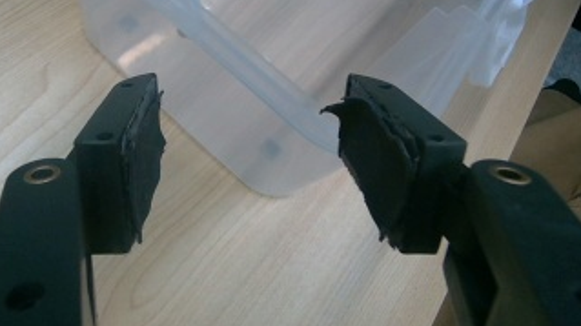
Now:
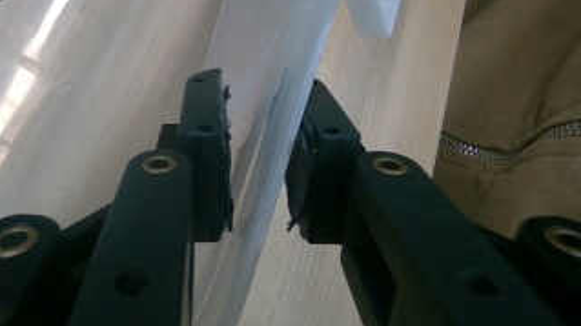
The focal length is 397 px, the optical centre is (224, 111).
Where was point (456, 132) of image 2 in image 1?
hidden
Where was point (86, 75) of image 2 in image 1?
[278, 57]
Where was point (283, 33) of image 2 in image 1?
[451, 46]
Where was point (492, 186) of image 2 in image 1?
hidden
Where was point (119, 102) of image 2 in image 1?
[294, 80]
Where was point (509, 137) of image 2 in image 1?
hidden
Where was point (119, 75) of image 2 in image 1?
[297, 65]
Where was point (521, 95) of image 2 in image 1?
[562, 182]
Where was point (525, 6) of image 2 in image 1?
[576, 126]
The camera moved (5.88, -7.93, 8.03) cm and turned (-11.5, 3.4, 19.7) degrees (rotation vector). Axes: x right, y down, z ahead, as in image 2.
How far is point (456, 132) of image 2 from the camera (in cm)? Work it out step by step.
Match in image 1: hidden, so can't triangulate
Depth by eye ≈ 21.6 cm
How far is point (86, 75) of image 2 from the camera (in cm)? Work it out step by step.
Match in image 1: (278, 57)
Lens distortion: small
Corrected for the turn = (278, 57) rotated by (11.5, -3.4, -19.7) degrees = (220, -38)
Parallax in x = 220 - 86 = 134 px
Pixels from centre = 220 - 224 = -4 px
Depth = (focal length * move right - pixels from centre * move ahead) / parallax = (397 * 5.88 - (-4) * 8.03) / 134 = (2334.36 - (-32.12)) / 134 = 2366.48 / 134 = 17.7 cm
